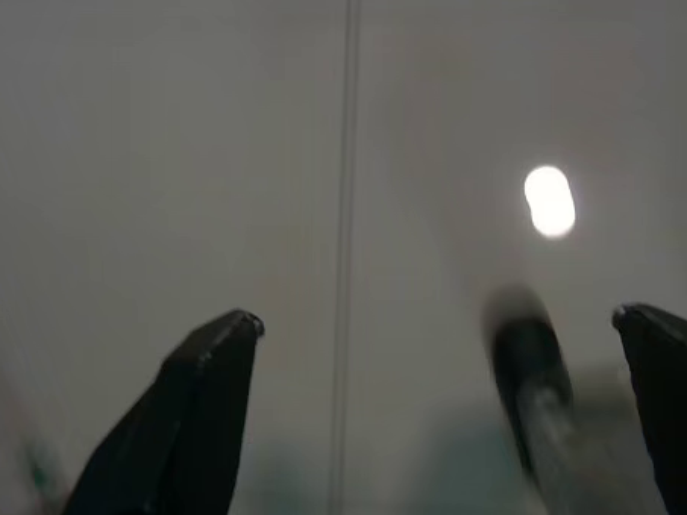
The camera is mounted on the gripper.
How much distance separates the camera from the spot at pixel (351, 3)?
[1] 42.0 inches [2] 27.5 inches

2

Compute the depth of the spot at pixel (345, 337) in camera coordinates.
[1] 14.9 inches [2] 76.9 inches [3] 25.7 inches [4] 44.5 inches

3

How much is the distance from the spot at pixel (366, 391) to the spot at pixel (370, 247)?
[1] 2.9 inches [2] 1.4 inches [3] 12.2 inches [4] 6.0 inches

4

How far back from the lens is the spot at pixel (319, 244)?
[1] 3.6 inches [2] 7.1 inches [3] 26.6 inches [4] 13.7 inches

3

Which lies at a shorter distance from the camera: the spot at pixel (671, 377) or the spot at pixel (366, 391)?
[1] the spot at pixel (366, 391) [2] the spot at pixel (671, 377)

2

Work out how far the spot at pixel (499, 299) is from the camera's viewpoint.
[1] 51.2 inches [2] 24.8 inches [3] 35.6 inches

2

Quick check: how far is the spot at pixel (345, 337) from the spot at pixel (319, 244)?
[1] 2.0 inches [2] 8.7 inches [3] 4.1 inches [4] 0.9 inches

3

